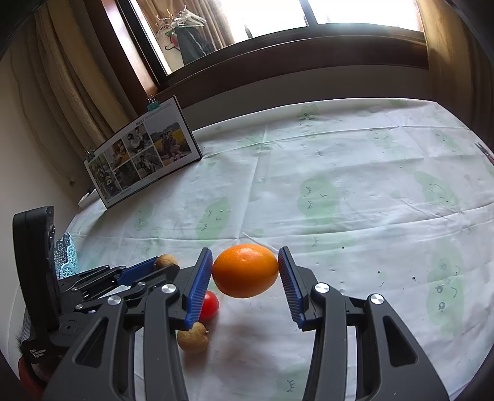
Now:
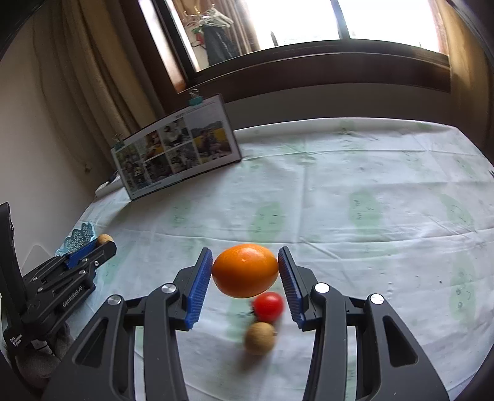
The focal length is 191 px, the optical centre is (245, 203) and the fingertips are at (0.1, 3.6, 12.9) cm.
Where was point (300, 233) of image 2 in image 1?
[243, 227]
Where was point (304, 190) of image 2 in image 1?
[254, 182]
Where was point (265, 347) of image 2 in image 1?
[195, 346]
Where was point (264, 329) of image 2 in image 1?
[197, 328]
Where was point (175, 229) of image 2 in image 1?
[138, 233]
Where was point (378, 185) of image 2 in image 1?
[337, 168]
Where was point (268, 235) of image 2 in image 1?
[213, 231]
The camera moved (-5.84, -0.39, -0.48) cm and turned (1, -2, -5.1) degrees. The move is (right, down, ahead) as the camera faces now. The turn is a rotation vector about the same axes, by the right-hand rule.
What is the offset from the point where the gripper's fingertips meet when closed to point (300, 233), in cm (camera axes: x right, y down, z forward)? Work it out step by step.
In image 1: (243, 227)
Lens distortion: small
Corrected for the turn = (243, 227) rotated by (-1, 2, 5.1) degrees = (247, 230)
Shift in x = 247 − 300 = -53 px
Pixels from centre = 247 − 245 = 2 px
Depth = (focal length × move right − pixels from centre × move ahead) / shift = (191 × (-5.84) − 2 × (-0.48)) / (-53) = (-1115.44 − (-0.96)) / (-53) = -1114.48 / (-53) = 21.0 cm
Right of the camera ≈ 6.3 cm
Down from the camera ≈ 3.4 cm
Offset = (right, down, depth) − fingertips = (6.3, 3.4, 21.0) − (0.1, 3.6, 12.9) = (6.2, -0.2, 8.1) cm
Between the fingers? no
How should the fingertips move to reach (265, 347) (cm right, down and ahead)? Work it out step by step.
In image 1: (195, 346)
Lens distortion: too large to triangulate
Estimated depth ≈ 11.2 cm
Right of the camera ≈ 1.5 cm
Down from the camera ≈ 10.8 cm
Offset = (right, down, depth) − fingertips = (1.5, 10.8, 11.2) − (0.1, 3.6, 12.9) = (1.4, 7.2, -1.7) cm
Between the fingers? no
